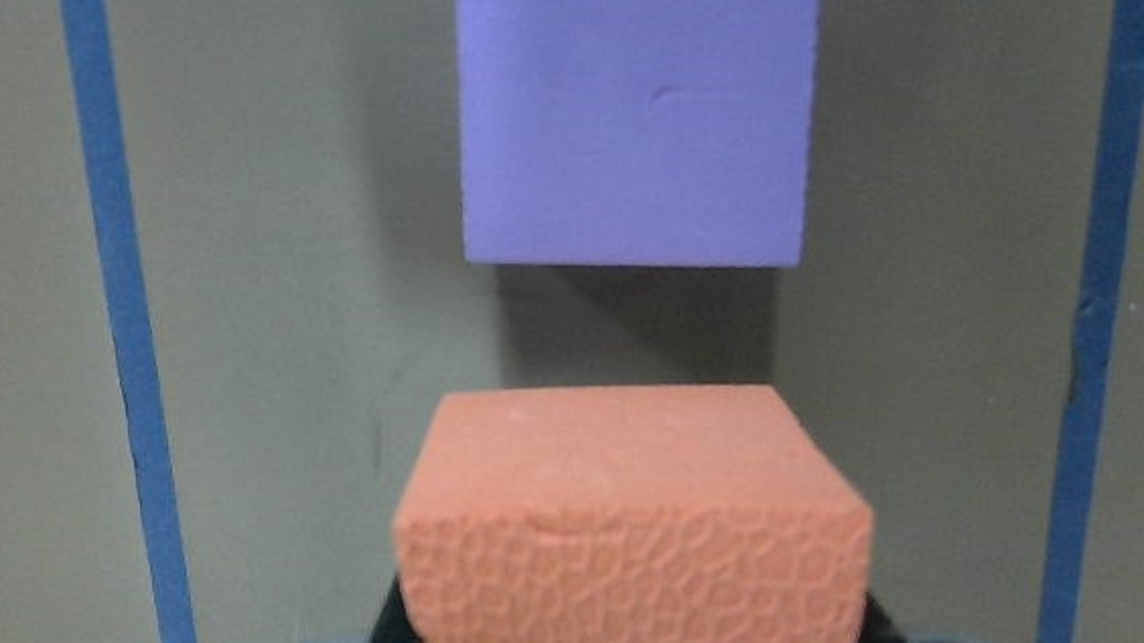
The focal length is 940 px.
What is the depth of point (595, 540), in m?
0.117
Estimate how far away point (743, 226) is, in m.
0.157
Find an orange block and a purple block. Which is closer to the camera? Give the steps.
Orange block: at (633, 560), depth ≈ 11.8 cm
Purple block: at (639, 39), depth ≈ 15.1 cm
Comparison: 11.8 < 15.1
Closer to the camera: orange block
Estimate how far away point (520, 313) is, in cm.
22.4
